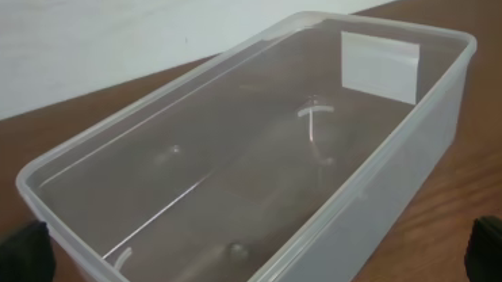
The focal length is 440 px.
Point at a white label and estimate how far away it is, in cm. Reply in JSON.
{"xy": [379, 58], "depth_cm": 42.3}
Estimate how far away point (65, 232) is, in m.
0.229
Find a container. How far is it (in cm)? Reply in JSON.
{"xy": [221, 201], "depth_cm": 37.7}
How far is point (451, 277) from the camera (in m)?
0.282
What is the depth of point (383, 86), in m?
0.432
